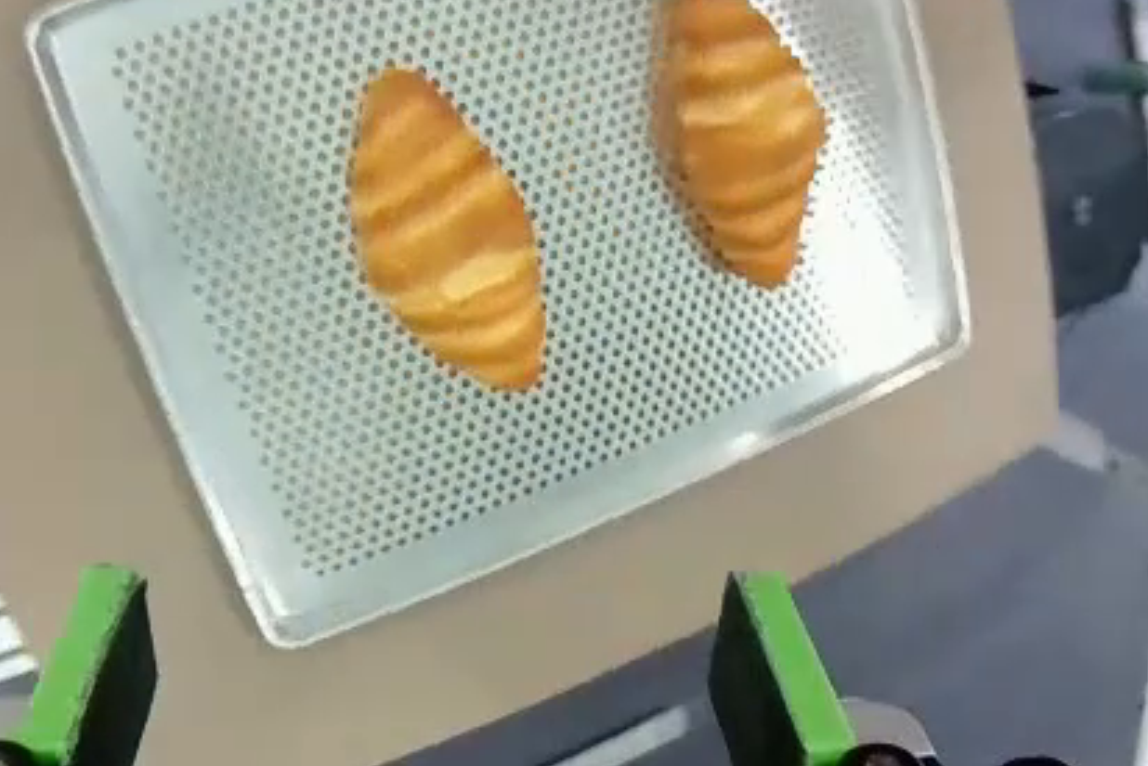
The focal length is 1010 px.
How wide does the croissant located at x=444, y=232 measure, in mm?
67 millimetres.
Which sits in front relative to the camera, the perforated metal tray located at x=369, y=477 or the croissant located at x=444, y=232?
The croissant.
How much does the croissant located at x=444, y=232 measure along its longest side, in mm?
130 millimetres.
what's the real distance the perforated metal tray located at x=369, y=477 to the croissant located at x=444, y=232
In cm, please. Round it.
13 centimetres.
